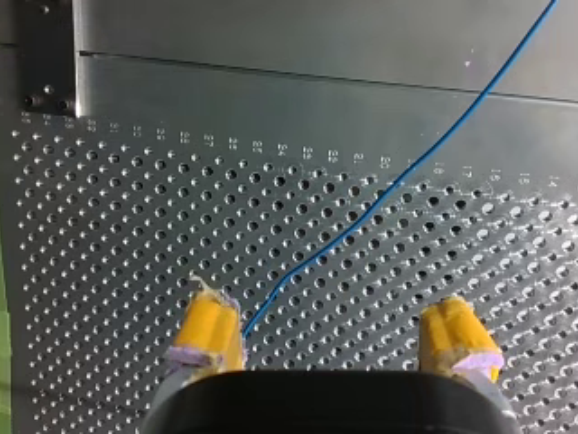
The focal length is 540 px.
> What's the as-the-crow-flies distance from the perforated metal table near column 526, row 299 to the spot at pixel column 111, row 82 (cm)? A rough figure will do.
about 36 cm
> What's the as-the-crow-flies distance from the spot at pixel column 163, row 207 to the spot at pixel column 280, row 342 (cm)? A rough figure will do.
about 15 cm
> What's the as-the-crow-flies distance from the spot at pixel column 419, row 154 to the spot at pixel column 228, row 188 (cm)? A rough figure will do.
about 15 cm
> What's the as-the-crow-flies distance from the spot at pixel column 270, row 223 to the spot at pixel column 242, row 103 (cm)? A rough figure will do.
about 10 cm
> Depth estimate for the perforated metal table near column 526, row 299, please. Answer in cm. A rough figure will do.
about 40 cm
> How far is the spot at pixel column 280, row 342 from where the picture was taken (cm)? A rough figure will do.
about 47 cm
